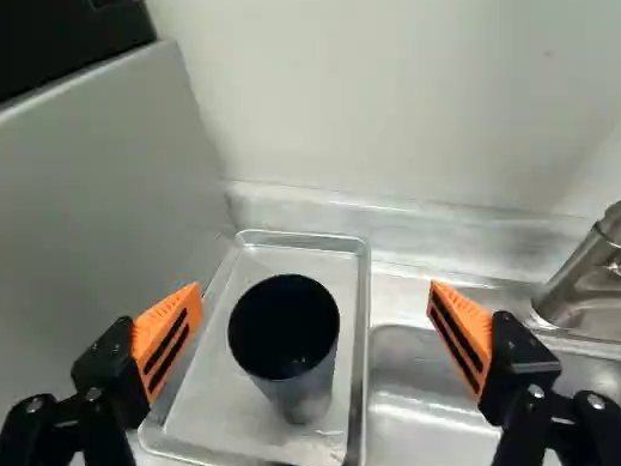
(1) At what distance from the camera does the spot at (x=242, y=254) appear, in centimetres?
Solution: ~49.9 centimetres
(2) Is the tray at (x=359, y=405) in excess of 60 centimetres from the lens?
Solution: nope
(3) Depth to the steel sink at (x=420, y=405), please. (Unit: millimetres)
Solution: ~496 millimetres
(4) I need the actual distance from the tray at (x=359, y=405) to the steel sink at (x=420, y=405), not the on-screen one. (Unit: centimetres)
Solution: ~24.3 centimetres
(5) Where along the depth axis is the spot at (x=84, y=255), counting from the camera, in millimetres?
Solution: ~227 millimetres
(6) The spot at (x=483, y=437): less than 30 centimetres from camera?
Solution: nope
